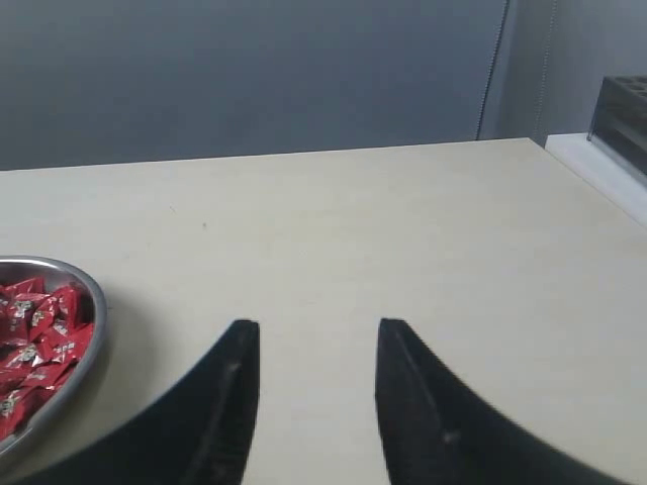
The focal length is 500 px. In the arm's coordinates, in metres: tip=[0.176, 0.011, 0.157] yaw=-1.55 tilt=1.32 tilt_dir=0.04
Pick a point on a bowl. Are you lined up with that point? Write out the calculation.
Bowl: pixel (16, 268)
Where the gripper would land if it went straight down: below the picture
Offset right in the picture ~ -0.261 m
Offset up in the picture ~ 0.242 m
Picture right, in the arm's axes = (cos(yaw), sin(yaw)) = (cos(-1.55), sin(-1.55)) = (0.021, -1.000)
Picture up, in the arm's axes = (-sin(yaw), cos(yaw)) = (1.000, 0.021)
Move = offset right * picture right + offset up * picture up = -0.261 * (0.021, -1.000) + 0.242 * (1.000, 0.021) = (0.237, 0.266) m
New position = tip + move = (0.176, 0.011) + (0.237, 0.266) = (0.413, 0.277) m
Length of the move = sqrt(0.237**2 + 0.266**2) = 0.356 m
Lined up (within 0.02 m)? 0.356 >= 0.02, so no
